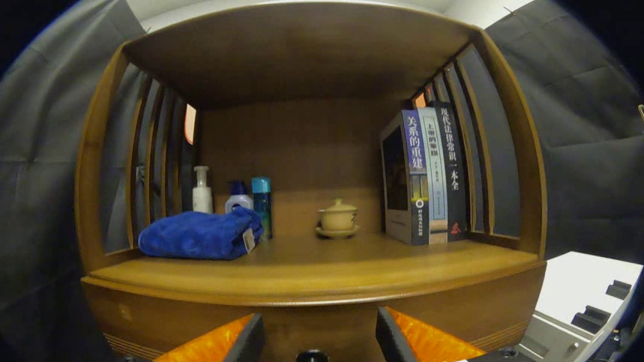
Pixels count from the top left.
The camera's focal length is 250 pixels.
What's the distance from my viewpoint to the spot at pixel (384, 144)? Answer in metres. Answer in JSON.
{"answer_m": 0.52}
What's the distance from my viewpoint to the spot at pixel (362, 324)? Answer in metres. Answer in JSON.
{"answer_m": 0.19}
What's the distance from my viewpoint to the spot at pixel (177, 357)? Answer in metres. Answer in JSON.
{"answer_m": 0.07}
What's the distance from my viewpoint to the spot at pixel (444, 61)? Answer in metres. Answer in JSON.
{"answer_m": 0.39}
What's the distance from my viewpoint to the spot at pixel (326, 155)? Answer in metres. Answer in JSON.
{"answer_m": 0.63}
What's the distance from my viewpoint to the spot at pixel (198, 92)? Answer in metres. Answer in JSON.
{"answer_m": 0.50}
